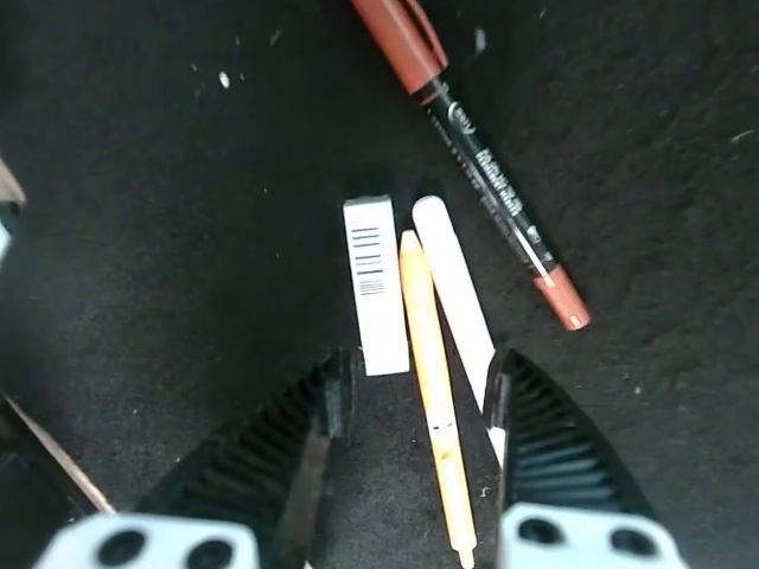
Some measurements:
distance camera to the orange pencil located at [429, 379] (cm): 20.2
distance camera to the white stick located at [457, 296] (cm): 19.4
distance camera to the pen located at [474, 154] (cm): 17.9
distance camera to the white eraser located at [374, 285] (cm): 18.9
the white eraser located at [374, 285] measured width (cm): 1.6
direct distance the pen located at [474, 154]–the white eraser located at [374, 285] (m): 0.056
